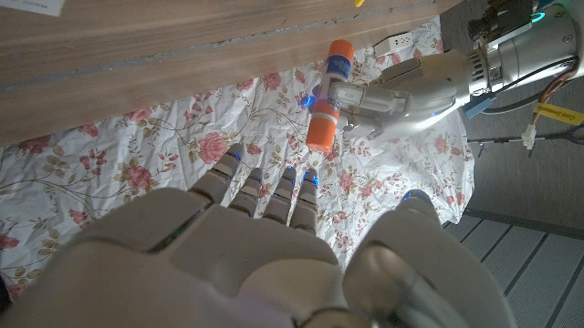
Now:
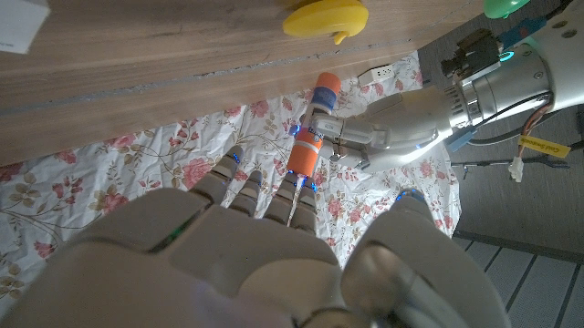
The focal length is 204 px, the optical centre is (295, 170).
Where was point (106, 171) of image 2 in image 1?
[127, 144]
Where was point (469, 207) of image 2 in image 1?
[482, 184]
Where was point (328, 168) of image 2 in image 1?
[340, 143]
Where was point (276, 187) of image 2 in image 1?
[288, 161]
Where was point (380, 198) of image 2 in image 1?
[393, 173]
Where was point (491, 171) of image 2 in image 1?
[508, 148]
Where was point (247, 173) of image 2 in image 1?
[260, 148]
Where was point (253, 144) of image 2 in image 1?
[266, 118]
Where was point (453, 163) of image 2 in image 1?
[469, 140]
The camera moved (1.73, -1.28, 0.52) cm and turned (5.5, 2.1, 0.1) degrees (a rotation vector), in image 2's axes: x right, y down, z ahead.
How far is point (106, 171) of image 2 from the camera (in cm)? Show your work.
In image 1: (127, 144)
Lens distortion: small
Corrected for the turn = (127, 144) rotated by (-5.5, -2.1, -0.1) degrees = (115, 164)
Parallax in x = 115 − 106 = 9 px, too small to triangulate
Estimated depth ≈ 48.6 cm
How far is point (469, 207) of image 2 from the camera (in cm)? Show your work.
In image 1: (482, 184)
Lens distortion: small
Corrected for the turn = (482, 184) rotated by (-5.5, -2.1, -0.1) degrees = (471, 203)
Parallax in y = 203 − 207 = -4 px, too small to triangulate
Estimated depth ≈ 187.2 cm
